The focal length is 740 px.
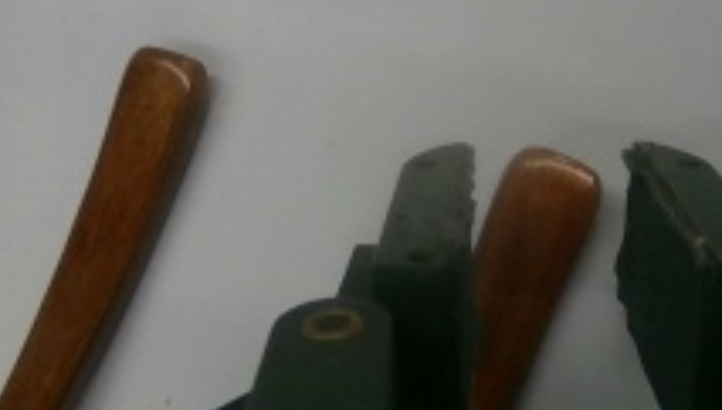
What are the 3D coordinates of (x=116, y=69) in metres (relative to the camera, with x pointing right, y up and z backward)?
(-0.047, 0.027, -0.151)

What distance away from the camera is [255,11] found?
14.2cm

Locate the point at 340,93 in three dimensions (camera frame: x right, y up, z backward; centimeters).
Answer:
(-0.3, 2.0, -13.4)

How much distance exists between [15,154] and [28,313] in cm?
3.1

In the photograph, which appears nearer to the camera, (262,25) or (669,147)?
(669,147)

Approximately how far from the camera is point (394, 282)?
7.3 centimetres

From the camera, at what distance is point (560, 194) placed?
11.3 centimetres

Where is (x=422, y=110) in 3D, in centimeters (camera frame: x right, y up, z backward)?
(1.1, 1.7, -12.8)

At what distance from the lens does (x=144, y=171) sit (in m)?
0.136

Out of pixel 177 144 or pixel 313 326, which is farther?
pixel 177 144

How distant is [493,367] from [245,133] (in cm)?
6.1

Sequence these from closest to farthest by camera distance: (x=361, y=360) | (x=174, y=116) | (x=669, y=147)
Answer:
(x=361, y=360), (x=669, y=147), (x=174, y=116)

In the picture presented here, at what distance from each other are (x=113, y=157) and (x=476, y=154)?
0.064m

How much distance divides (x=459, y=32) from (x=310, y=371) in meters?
0.080

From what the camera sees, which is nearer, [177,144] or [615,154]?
[615,154]

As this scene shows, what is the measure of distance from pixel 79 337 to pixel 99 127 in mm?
40

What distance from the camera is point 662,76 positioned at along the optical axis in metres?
0.114

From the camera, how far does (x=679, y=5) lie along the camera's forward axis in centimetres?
11.5

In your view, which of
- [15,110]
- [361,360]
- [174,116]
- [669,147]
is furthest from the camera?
[15,110]

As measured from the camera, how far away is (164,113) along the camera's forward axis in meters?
0.136

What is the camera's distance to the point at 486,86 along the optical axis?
12.4cm

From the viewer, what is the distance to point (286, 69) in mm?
138
